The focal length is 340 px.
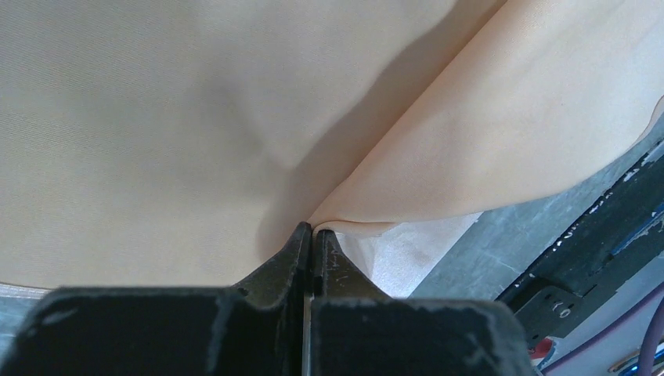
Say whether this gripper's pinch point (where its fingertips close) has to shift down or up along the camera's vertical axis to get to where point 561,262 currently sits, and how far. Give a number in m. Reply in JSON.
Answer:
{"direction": "down", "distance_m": 0.037}

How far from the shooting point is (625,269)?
11.07 inches

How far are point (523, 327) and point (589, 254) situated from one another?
0.078 meters

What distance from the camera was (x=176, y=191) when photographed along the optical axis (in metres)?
0.142

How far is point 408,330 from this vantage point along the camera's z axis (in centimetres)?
3.2

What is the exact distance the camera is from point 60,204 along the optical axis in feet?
0.432

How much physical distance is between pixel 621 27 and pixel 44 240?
272mm

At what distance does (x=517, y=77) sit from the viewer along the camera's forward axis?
15.3 centimetres

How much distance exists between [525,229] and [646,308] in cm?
24.2

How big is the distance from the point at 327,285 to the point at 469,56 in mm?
118

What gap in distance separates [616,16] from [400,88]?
4.19 inches

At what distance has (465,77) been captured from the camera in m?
0.147

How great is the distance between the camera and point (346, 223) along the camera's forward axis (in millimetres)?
161

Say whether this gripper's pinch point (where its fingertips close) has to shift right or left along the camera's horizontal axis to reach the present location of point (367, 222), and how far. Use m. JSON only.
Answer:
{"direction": "right", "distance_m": 0.024}

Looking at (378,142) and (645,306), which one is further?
(645,306)

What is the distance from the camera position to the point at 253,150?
14.2 centimetres

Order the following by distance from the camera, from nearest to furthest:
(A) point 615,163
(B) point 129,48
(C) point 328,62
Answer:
(B) point 129,48 → (C) point 328,62 → (A) point 615,163

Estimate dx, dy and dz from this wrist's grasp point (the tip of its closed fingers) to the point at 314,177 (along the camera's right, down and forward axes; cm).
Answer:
(-0.2, -2.3, 0.8)

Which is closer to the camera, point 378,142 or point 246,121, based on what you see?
point 246,121

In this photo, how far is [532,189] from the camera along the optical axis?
0.188 meters

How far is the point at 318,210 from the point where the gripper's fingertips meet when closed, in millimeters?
15

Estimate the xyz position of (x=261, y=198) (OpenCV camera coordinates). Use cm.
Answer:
(-3.2, 0.4, 15.6)

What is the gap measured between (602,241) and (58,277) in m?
0.343

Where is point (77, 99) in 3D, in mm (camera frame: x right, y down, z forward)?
(-87, -31, 115)

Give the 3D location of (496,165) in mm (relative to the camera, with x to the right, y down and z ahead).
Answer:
(86, -13, 174)

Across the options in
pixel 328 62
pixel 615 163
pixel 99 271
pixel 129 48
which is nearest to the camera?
pixel 129 48
